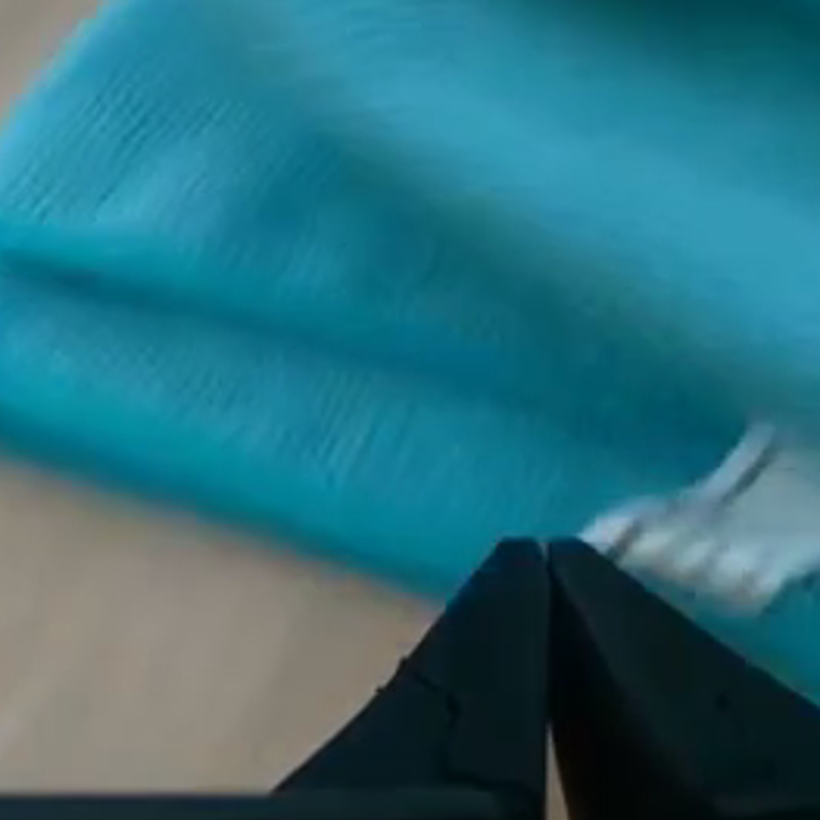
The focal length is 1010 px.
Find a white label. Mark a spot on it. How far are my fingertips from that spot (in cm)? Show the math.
Where the fingertips would meet: pixel (547, 591), depth ≈ 11.0 cm
White label: pixel (743, 519), depth ≈ 11.7 cm
Forward = object depth − fingertip depth = 11.7 − 11.0 = 0.7 cm
Right of the fingertips ≈ 2.4 cm
Down from the fingertips ≈ -0.7 cm
Distance = √(forward² + right² + down²) = √(0.7² + 2.4² + (-0.7)²) = 2.6 cm
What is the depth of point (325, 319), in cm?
12.8
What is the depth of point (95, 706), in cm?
12.5
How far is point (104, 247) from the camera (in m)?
0.133
